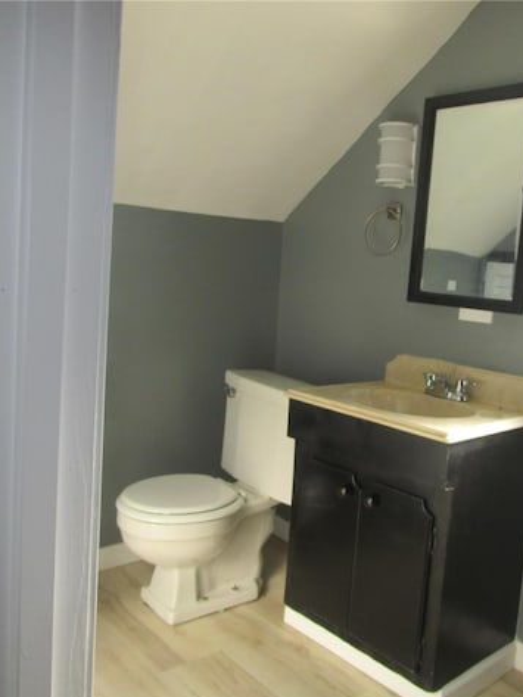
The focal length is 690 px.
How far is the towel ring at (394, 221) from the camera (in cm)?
271.8
